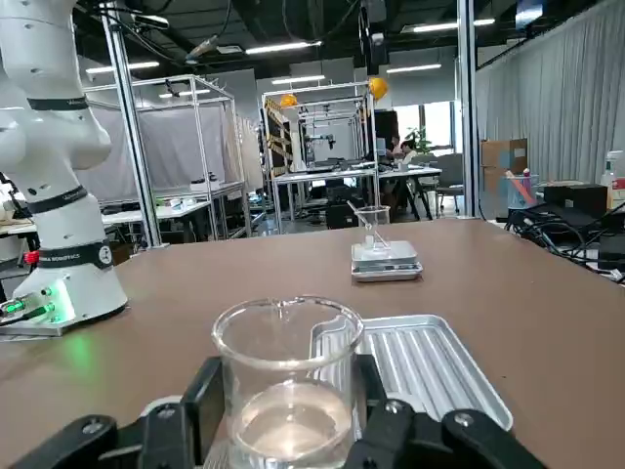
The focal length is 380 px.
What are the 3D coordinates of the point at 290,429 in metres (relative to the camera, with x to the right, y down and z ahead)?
(-0.009, 0.074, 0.143)

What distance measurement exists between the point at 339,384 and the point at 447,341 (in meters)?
0.412

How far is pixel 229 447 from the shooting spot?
6.04 inches

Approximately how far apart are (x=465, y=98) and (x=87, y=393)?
126.5 centimetres

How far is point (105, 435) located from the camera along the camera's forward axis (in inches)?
3.85

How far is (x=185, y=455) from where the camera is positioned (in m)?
0.080

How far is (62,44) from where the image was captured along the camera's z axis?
0.640 m

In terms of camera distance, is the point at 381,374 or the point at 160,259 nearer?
the point at 381,374

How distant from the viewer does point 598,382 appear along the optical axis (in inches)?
16.04

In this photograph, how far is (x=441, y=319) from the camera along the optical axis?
1.809ft

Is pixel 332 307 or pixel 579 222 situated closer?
pixel 332 307

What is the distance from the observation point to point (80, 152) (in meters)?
0.673

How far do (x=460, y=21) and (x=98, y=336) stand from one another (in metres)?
1.313

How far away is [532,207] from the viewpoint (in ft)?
3.634

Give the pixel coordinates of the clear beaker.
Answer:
[287, 343]

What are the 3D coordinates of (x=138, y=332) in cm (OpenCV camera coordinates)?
(-30.6, 16.8, 65.5)

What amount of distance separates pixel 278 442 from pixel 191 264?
39.60 inches

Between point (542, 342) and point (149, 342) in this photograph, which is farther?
point (149, 342)
